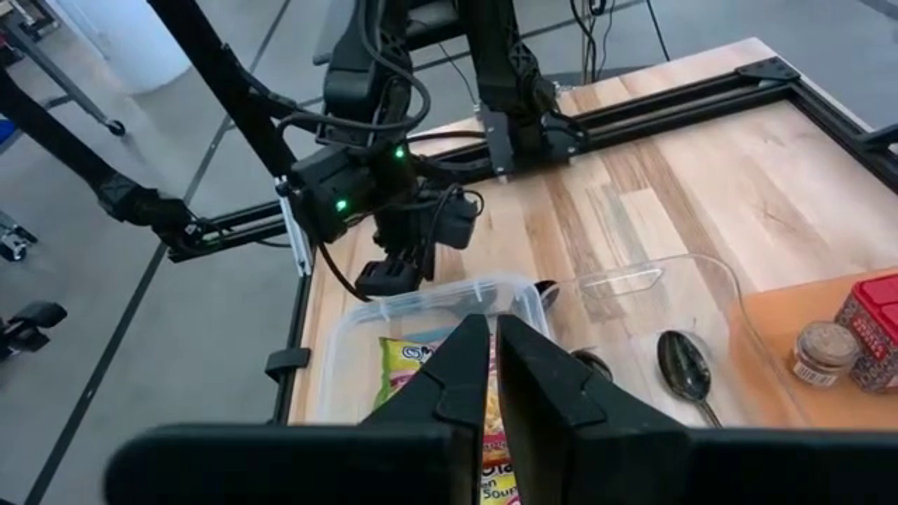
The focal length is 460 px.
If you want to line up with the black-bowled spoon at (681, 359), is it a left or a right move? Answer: right
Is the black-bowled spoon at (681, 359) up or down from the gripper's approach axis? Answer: down
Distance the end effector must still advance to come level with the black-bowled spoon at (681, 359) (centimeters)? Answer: 26.9 cm
